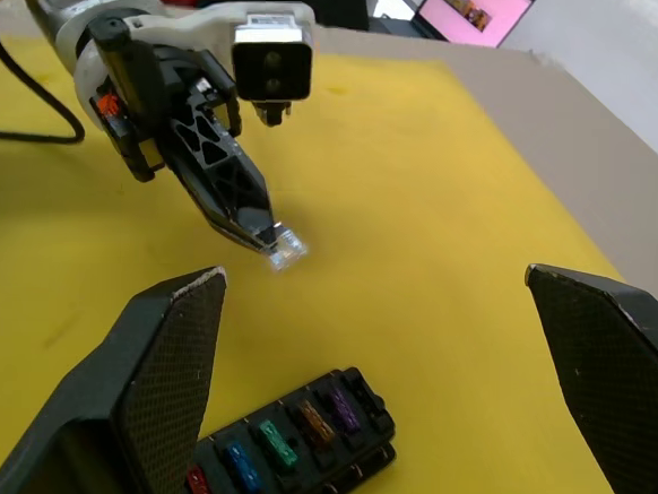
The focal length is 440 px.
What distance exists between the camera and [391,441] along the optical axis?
220 mm

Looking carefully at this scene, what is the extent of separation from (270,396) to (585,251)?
0.286 meters

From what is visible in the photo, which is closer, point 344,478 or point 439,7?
point 344,478

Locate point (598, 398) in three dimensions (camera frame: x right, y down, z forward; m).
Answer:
(0.047, 0.027, 0.076)

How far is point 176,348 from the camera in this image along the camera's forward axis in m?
0.075

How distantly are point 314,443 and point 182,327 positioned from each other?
133 mm

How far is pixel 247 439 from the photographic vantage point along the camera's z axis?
0.183 meters

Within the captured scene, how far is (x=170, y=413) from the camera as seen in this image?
0.071 meters

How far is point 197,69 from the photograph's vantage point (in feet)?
0.644

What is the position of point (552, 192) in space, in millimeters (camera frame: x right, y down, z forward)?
(213, -51, 414)

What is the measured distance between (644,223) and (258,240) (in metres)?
0.411

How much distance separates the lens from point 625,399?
0.069m

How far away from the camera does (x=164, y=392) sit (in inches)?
2.72

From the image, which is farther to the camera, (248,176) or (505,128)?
(505,128)

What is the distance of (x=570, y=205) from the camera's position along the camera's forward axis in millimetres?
410

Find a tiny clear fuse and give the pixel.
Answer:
(284, 249)

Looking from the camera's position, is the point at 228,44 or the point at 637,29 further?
the point at 637,29

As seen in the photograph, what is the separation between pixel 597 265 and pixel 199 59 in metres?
0.331
